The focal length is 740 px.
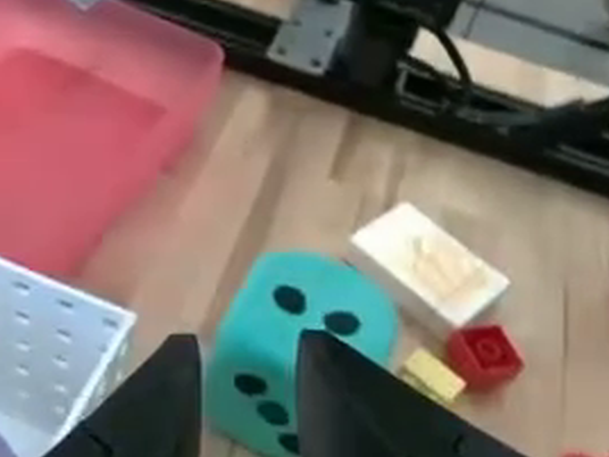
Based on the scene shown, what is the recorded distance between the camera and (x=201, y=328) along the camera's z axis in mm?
438

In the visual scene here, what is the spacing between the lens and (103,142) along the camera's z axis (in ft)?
1.728

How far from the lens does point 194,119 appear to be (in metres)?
0.538

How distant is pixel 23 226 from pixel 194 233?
0.112 metres

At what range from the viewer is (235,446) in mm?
390

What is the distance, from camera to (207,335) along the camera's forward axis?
17.21 inches

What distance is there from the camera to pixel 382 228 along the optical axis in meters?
0.514

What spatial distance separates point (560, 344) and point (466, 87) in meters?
0.246

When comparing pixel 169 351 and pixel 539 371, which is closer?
pixel 169 351

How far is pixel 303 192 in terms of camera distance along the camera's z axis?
21.73 inches

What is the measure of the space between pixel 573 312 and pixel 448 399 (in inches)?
6.58

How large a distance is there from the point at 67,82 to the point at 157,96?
7.4 centimetres

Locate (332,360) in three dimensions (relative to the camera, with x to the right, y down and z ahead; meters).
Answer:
(0.003, 0.017, 0.095)

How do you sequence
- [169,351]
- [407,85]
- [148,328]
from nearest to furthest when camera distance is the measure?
[169,351] < [148,328] < [407,85]

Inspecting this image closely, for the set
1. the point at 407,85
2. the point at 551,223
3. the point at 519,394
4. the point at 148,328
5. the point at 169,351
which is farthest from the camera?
the point at 407,85

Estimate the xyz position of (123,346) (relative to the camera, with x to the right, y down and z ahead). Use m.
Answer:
(-0.070, 0.046, 0.278)

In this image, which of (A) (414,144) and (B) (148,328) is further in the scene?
(A) (414,144)

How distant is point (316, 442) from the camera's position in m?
0.093

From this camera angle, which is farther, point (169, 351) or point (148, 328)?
point (148, 328)

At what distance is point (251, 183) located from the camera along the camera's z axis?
1.779 ft

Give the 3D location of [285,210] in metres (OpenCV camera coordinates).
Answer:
(-0.016, -0.013, 0.532)

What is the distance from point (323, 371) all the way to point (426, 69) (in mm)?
614

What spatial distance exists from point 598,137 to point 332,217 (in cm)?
26.6
